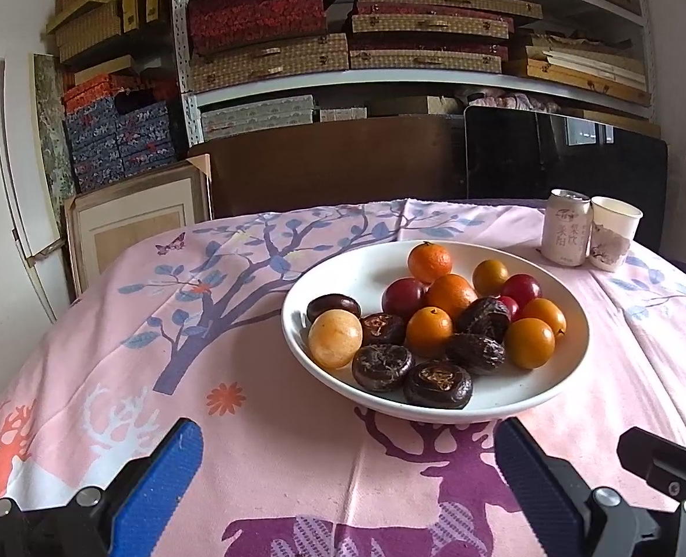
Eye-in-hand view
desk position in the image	(79,382)
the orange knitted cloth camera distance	no orange knitted cloth in this image
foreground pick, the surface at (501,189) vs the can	the can
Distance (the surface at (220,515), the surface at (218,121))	1.256 metres
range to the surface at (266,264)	0.454 metres
